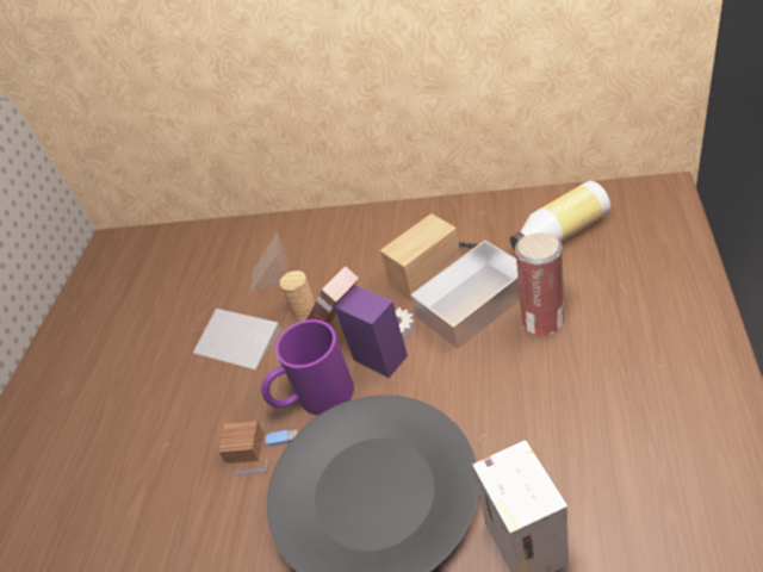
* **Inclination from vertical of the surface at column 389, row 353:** 0 deg
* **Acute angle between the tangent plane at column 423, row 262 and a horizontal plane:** 90 deg
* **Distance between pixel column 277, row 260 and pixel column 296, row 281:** 3.2 inches
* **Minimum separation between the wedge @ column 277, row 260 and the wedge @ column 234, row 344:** 2.2 inches
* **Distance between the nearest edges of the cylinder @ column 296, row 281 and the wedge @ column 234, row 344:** 1.0 inches
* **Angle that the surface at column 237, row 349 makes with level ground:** 13 deg
